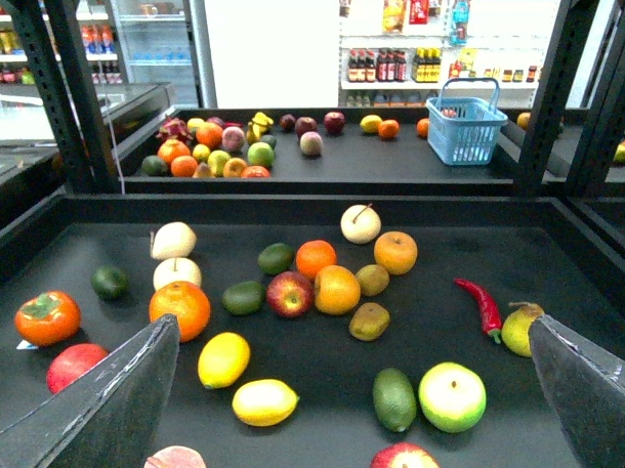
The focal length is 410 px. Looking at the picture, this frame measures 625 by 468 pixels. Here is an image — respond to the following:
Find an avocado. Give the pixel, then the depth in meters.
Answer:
(393,397), 0.527 meters

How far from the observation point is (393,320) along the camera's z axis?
712 millimetres

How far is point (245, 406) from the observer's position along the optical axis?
1.748 feet

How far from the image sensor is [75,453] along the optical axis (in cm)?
6.4

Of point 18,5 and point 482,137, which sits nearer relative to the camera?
point 18,5

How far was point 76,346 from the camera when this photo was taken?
0.582 meters

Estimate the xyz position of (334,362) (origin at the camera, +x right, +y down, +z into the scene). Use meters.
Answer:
(0.034, 0.199, 0.631)

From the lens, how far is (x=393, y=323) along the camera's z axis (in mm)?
705

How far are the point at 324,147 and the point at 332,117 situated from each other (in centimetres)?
19.2

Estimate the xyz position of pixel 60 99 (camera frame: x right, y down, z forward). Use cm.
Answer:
(-54.4, -29.0, 88.5)

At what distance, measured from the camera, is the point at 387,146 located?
4.867 ft

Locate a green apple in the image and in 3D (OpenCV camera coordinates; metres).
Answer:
[452, 395], at (0.178, 0.206, 0.513)

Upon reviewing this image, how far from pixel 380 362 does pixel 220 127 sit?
1185 mm

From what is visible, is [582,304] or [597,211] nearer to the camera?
[582,304]

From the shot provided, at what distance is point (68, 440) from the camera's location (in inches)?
2.47

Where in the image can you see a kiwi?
[369, 322]

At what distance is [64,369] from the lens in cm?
54.6

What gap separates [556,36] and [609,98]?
20.5cm

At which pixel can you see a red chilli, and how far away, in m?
(483,306), 0.713 m

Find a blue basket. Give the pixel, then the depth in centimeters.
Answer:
[467, 125], 126.0 centimeters

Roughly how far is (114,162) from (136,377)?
1.075 meters

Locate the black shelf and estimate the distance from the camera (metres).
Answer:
[595,280], 0.789 metres

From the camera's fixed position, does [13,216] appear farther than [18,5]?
Yes
